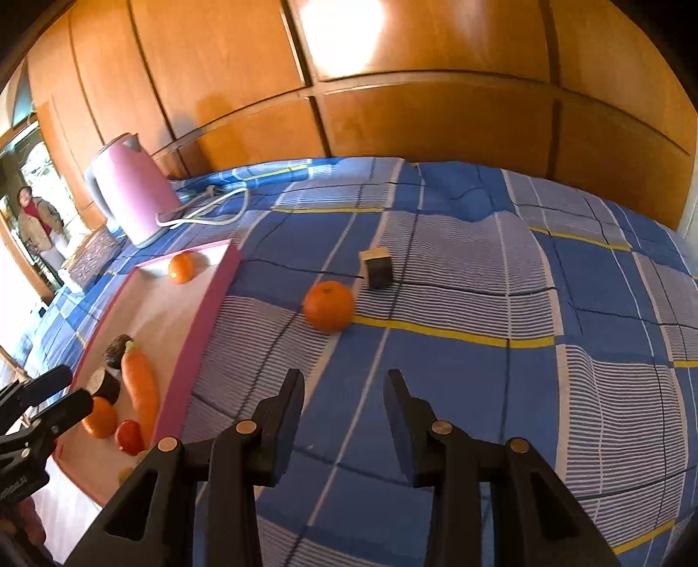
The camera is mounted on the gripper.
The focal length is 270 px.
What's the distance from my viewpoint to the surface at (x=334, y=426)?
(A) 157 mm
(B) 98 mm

A

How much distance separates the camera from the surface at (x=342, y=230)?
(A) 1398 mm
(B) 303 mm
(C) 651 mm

B

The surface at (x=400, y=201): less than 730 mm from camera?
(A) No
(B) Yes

B

